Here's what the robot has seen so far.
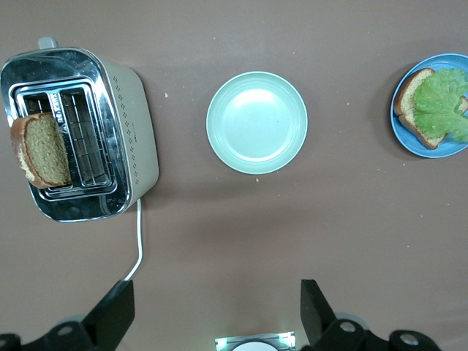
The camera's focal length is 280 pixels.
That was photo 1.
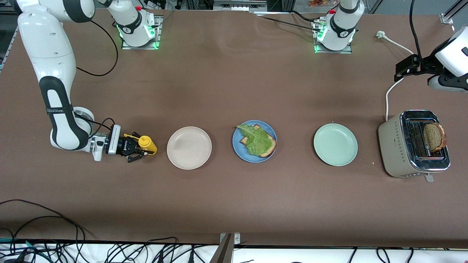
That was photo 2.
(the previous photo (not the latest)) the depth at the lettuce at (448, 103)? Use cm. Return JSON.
{"value_cm": 52.0}
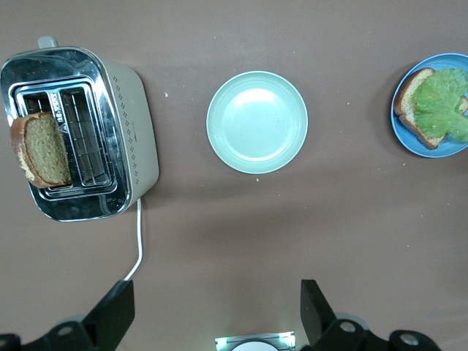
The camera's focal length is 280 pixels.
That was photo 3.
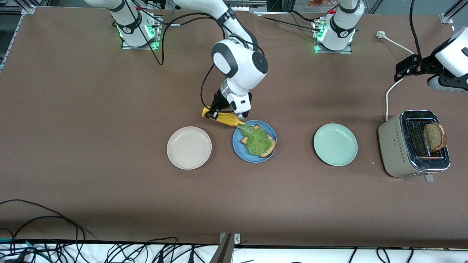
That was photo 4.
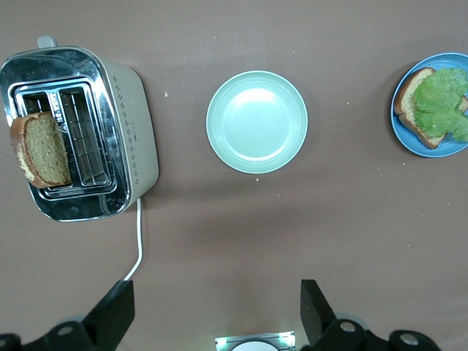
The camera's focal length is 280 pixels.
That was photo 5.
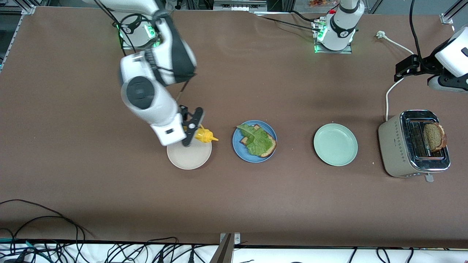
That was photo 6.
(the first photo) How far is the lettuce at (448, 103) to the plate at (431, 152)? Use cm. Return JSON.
{"value_cm": 10.3}
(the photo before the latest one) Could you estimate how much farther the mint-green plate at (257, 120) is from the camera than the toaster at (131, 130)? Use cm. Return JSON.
{"value_cm": 12.4}
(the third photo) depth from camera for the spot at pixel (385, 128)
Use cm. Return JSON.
{"value_cm": 58.1}
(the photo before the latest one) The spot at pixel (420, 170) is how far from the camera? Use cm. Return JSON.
{"value_cm": 60.0}
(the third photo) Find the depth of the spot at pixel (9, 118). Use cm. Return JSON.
{"value_cm": 39.4}
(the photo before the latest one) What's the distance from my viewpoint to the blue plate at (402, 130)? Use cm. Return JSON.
{"value_cm": 57.1}
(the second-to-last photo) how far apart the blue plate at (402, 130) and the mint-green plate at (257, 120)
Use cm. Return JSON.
{"value_cm": 29.5}
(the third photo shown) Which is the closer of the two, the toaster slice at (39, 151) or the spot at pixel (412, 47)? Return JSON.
{"value": "toaster slice at (39, 151)"}
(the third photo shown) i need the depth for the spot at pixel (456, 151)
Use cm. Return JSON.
{"value_cm": 56.7}
